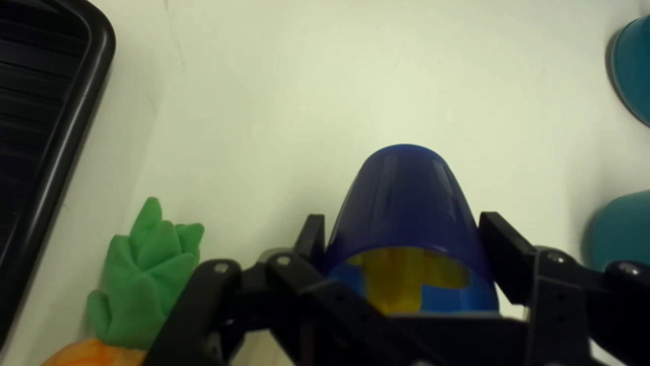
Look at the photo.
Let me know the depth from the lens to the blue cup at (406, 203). 14.7 cm
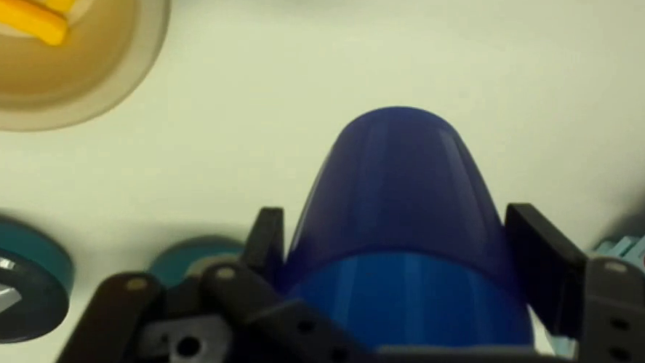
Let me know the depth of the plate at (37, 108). 25.2 cm
